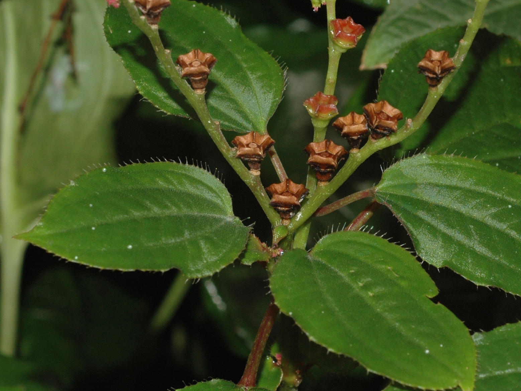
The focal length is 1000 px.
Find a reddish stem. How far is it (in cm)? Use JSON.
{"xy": [258, 347], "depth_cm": 16.2}
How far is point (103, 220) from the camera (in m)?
0.149
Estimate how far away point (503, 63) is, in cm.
19.8
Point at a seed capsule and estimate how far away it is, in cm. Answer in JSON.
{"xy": [325, 158], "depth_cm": 15.7}
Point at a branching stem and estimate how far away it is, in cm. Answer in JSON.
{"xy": [200, 110], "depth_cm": 15.5}
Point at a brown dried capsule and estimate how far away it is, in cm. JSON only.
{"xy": [197, 68], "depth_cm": 15.4}
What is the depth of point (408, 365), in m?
0.141
